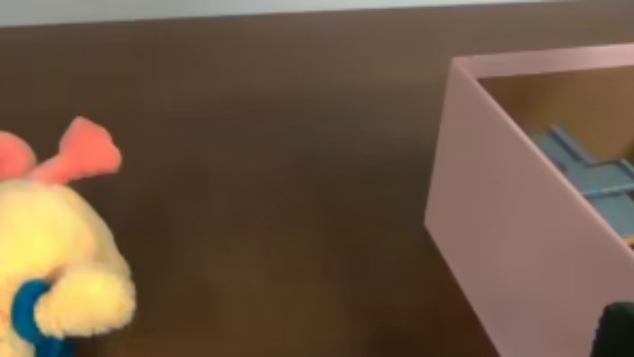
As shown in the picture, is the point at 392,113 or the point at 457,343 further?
the point at 392,113

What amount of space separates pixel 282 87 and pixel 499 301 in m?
0.25

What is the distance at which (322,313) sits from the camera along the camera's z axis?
33.6 centimetres

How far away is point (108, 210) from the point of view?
1.268ft

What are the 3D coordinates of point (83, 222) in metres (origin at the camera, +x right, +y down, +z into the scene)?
(-0.101, 0.019, 0.293)

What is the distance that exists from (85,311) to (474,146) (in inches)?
7.18

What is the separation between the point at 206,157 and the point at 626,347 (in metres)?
0.36

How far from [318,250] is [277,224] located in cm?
2.9

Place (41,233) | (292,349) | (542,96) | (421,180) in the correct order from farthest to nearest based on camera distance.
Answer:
(421,180), (542,96), (292,349), (41,233)

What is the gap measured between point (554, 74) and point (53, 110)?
12.79 inches

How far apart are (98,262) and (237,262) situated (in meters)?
0.09

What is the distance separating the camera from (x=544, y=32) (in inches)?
23.87

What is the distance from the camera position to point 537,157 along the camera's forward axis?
0.890 feet

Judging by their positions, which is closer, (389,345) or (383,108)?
(389,345)

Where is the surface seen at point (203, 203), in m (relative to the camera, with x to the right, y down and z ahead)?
(-0.066, 0.014, 0.396)

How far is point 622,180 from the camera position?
0.31 m

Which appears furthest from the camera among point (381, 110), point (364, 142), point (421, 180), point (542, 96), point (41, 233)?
point (381, 110)

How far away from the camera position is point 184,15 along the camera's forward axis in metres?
0.60

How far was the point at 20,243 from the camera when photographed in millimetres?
275

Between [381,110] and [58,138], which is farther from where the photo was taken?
[381,110]

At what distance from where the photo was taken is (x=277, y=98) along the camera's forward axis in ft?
1.63

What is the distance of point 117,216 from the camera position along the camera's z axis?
38.2 centimetres

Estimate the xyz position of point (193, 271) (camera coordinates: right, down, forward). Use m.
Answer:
(-0.063, 0.046, 0.352)
